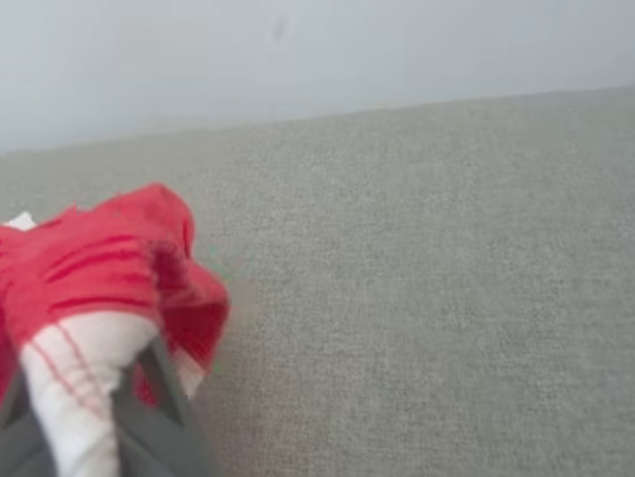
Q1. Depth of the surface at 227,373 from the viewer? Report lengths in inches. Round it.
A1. 9 in

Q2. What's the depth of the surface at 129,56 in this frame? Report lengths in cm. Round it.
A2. 53 cm

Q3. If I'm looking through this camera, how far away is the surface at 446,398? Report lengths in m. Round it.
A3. 0.22 m

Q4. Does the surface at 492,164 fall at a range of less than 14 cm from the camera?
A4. no

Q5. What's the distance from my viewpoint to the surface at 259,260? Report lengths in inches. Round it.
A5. 11 in

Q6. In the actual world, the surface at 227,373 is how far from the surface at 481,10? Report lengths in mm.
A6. 354 mm

